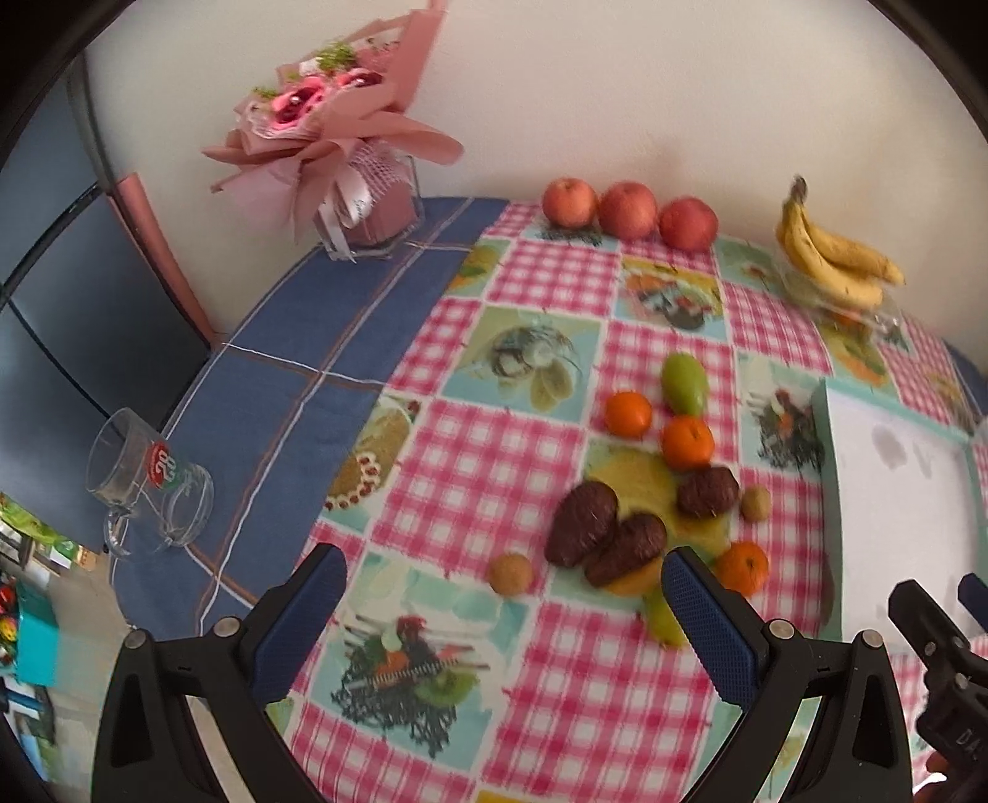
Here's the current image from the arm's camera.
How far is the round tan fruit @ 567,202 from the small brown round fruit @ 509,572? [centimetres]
Looks like 42.1 cm.

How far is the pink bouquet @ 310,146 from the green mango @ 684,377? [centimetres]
Looks like 37.2 cm.

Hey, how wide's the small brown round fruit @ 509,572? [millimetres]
Around 27 mm across.

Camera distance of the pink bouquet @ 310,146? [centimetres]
I'd say 23.1 cm.

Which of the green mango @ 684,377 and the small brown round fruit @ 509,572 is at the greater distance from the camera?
That's the green mango.

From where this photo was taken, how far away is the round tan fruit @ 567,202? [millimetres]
That's 400 mm.

